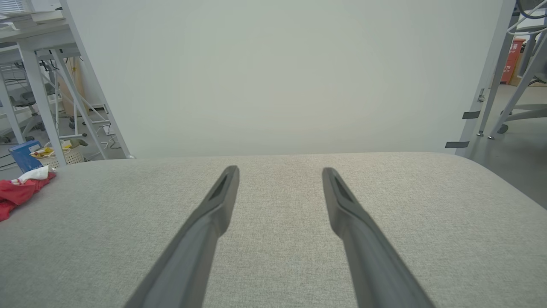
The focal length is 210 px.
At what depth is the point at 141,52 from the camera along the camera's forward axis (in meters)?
0.640

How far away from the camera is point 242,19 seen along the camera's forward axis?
0.554 m

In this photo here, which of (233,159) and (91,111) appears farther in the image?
(91,111)

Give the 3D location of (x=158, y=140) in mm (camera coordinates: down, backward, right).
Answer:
(-49, -793, -435)

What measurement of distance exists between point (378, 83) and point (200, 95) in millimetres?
541

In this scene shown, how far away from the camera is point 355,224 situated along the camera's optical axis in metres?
0.073

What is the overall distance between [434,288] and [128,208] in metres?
0.425

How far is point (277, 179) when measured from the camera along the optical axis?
0.388 metres

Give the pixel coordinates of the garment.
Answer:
(17, 192)

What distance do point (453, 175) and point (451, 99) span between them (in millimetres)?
326

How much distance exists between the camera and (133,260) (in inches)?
10.04

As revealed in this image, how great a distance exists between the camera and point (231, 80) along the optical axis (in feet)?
2.094

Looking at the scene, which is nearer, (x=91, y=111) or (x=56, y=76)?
(x=56, y=76)

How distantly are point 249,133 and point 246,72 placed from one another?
0.639 ft

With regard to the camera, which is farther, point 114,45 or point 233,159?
point 114,45

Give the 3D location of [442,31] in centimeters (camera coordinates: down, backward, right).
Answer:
(-30.3, -49.9, 42.1)

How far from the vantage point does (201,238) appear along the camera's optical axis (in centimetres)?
7.0

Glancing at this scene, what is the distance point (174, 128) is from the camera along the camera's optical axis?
75.4cm
